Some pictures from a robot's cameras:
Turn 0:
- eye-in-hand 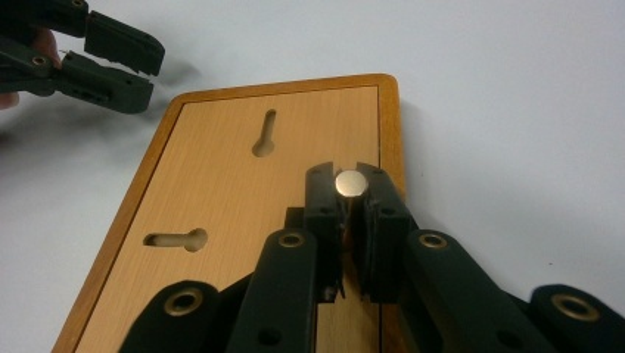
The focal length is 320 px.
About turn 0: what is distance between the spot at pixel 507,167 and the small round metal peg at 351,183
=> roughly 8.6 centimetres
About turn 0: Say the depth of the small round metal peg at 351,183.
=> roughly 8.8 centimetres
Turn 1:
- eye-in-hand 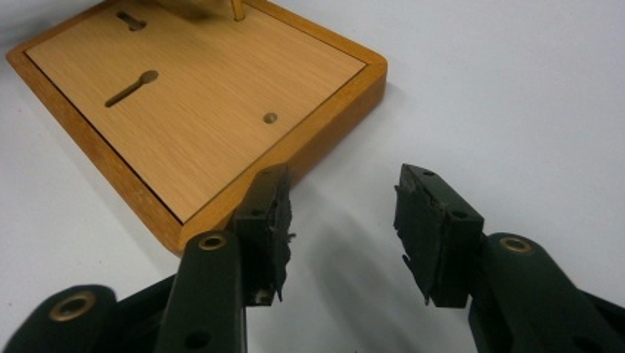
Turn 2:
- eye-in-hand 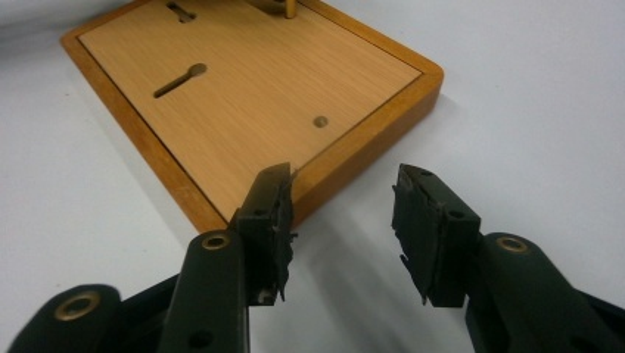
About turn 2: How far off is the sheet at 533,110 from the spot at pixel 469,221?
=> roughly 11.6 centimetres
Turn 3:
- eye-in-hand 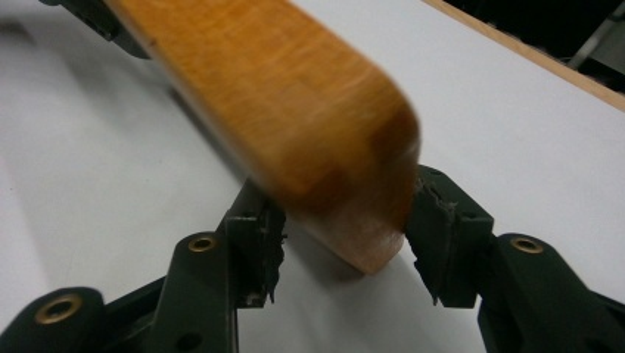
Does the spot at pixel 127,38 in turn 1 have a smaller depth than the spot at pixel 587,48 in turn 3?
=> yes
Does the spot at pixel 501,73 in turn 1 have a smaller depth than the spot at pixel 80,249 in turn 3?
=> no
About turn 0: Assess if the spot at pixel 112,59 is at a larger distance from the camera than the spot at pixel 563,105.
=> yes
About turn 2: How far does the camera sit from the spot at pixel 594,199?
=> roughly 12.5 centimetres
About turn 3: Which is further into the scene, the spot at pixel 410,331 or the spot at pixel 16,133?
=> the spot at pixel 16,133
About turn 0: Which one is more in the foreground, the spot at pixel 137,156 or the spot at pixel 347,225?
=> the spot at pixel 347,225
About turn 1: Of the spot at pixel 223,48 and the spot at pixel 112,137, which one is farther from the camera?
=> the spot at pixel 223,48
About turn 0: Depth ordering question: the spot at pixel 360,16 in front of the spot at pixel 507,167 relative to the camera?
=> no
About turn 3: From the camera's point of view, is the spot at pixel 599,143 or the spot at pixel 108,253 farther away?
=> the spot at pixel 599,143
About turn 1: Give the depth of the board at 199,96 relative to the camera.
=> roughly 14.2 centimetres
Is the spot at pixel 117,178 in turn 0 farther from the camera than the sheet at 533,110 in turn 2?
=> yes
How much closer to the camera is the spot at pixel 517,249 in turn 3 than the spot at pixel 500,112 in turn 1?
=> 8.3 centimetres
